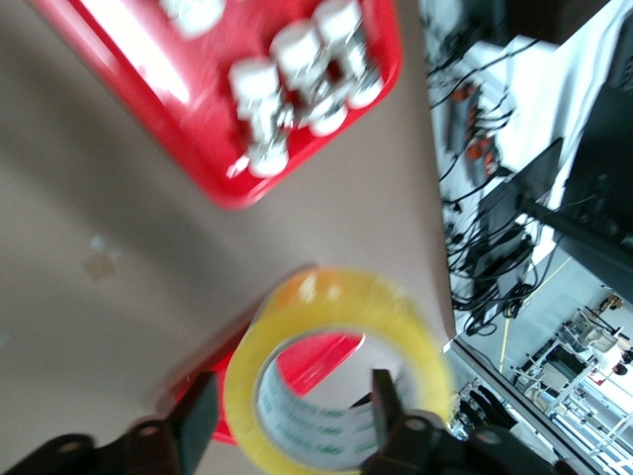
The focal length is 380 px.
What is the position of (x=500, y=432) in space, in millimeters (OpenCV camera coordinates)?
(50, 52, 104)

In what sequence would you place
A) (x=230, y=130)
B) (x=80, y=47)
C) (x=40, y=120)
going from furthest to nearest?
(x=230, y=130) > (x=40, y=120) > (x=80, y=47)

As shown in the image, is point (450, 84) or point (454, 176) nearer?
point (450, 84)

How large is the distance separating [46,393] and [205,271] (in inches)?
9.16

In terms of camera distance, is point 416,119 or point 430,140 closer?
point 416,119

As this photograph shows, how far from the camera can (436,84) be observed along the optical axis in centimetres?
52.5

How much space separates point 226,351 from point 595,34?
0.828m

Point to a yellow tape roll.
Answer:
(336, 374)

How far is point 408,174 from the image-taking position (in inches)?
23.87

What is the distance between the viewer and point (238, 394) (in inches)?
8.66

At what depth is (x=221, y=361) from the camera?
23.57 inches

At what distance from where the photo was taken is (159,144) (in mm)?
364

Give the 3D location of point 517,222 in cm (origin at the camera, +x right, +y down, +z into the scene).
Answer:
(47.6, -4.7, 91.7)

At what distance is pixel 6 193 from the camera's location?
0.317 metres

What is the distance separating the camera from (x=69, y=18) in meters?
0.265

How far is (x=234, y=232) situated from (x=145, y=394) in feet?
0.917

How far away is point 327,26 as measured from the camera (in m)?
0.337

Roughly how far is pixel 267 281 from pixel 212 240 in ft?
0.409
